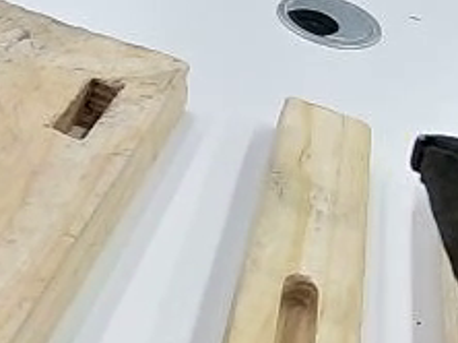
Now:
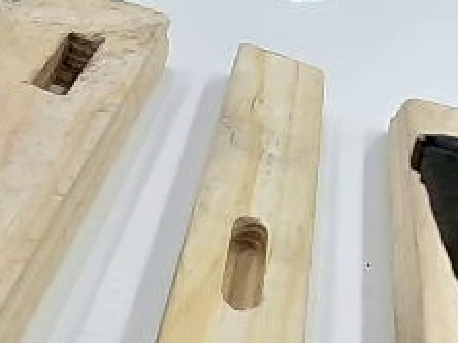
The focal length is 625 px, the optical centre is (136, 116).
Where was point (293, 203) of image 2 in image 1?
[343, 261]
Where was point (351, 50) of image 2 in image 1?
[396, 101]
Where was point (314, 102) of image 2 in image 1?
[361, 157]
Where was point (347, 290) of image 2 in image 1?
out of view
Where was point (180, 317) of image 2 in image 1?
out of view
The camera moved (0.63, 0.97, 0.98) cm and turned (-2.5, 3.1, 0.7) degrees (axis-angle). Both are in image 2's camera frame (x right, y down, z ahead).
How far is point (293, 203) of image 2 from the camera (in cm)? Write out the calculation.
Same point in image 1: (343, 261)
Lens distortion: small
Without the rotation = (343, 261) rotated by (2.5, -3.1, -0.7) degrees = (306, 228)
Parallax in y = 228 - 203 = 25 px
Pixels from centre = 228 - 116 = 112 px
Depth = (focal length * move down - pixels from centre * move ahead) / parallax = (625 * 0.97 - 112 * 0.98) / 25 = (606.25 - 109.76) / 25 = 496.49 / 25 = 19.9 cm
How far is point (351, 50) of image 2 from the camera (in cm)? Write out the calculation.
Same point in image 1: (396, 101)
Lens distortion: small
Without the rotation = (396, 101) rotated by (2.5, -3.1, -0.7) degrees = (357, 71)
Parallax in y = 71 - 50 = 21 px
Pixels from centre = 71 - 116 = -45 px
Depth = (focal length * move down - pixels from centre * move ahead) / parallax = (625 * 0.97 - (-45) * 0.98) / 21 = (606.25 - (-44.1)) / 21 = 650.35 / 21 = 31.0 cm
